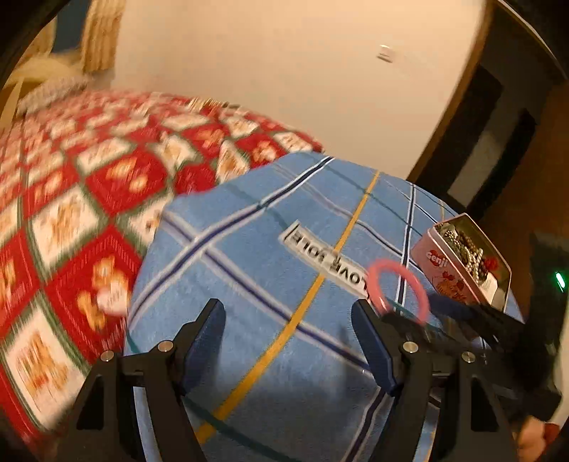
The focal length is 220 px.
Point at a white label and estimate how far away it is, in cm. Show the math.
Location: (333, 265)
Opposite edges: (285, 230), (366, 288)
Span in the image = sqrt((366 - 285)^2 + (288 - 230)^2) = 100 px
Physical span ≈ 8.9 cm
Distance from the camera = focal length * physical span / span in the image = 220 * 8.9 / 100 = 19.6 cm
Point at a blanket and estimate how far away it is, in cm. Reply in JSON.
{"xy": [283, 242], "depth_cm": 18.1}
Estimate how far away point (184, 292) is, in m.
0.12
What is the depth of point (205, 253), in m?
0.14
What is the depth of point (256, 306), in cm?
13.3
